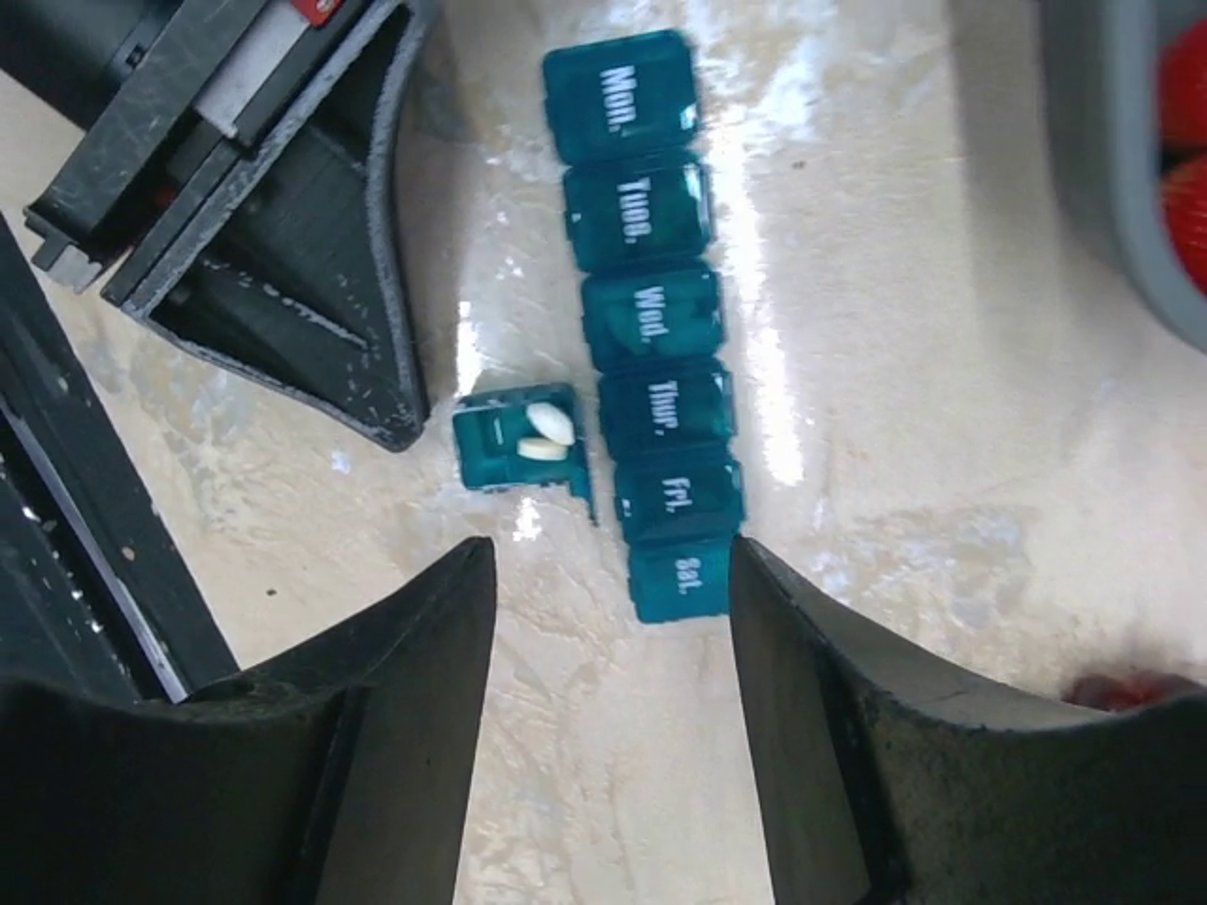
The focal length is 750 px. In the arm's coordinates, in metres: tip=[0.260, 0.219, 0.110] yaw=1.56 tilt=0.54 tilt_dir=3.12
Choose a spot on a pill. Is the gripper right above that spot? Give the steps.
Pill: pixel (551, 423)
Spot straight below the gripper: (612, 437)
Gap right in the image ~ -0.018 m
Gap up in the image ~ 0.003 m
Image right, in the arm's axes = (cos(yaw), sin(yaw)) = (cos(1.56), sin(1.56)) = (0.011, 1.000)
Image up, in the arm's axes = (-sin(yaw), cos(yaw)) = (-1.000, 0.011)
Move = gap right * image right + gap up * image up = -0.018 * (0.011, 1.000) + 0.003 * (-1.000, 0.011) = (-0.003, -0.018) m
Target = tip + move = (0.260, 0.219) + (-0.003, -0.018) = (0.257, 0.201) m
Length of the move = sqrt((-0.003)**2 + (-0.018)**2) = 0.018 m
Lined up (within 0.02 m)? 0.018 < 0.02, so yes
